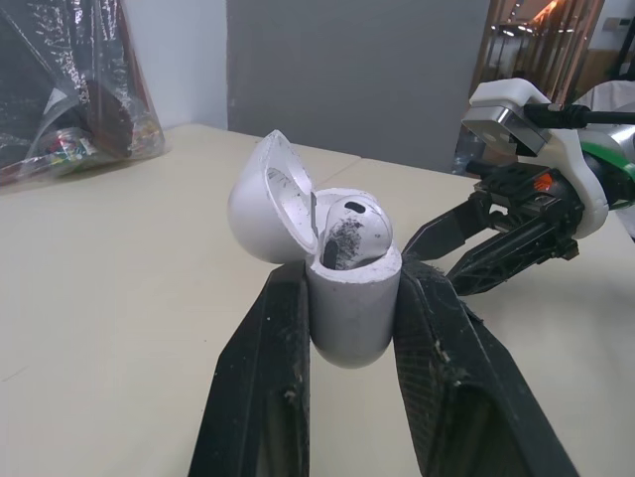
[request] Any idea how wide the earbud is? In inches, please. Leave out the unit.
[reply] 0.6
